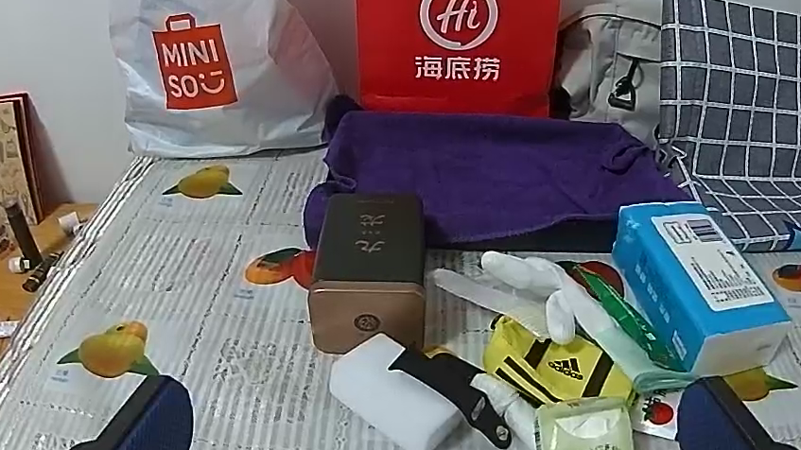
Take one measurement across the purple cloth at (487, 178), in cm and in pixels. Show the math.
Real size ≈ 35.3 cm
Edge pixels: (329, 177), (670, 180)
Apparent size = √((670 - 329)² + (180 - 177)²) = 341 px
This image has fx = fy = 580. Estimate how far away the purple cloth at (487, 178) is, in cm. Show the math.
Depth = focal length · real size / apparent size = 580 · 35.3 / 341 = 60.0 cm
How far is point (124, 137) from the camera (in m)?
0.81
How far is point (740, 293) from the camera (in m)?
0.40
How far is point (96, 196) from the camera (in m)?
0.86
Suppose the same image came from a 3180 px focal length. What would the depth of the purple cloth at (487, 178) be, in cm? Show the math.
Depth = focal length · real size / apparent size = 3180 · 35.3 / 341 = 329.2 cm
